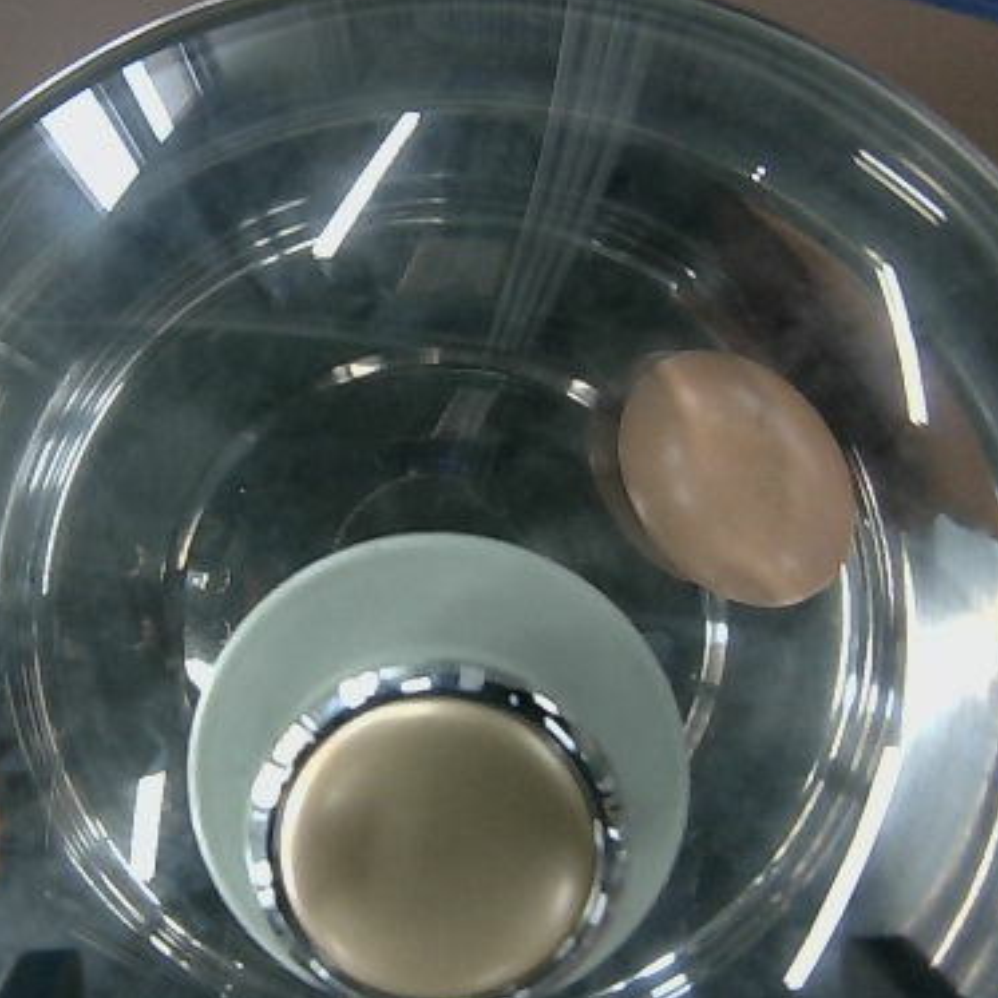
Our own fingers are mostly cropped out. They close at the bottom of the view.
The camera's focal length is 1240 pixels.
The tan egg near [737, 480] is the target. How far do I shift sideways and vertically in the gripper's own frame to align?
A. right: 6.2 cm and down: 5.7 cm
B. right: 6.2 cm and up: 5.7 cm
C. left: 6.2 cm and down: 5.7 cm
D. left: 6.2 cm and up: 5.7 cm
B.

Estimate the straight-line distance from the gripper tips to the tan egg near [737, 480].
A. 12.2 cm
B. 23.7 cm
A.

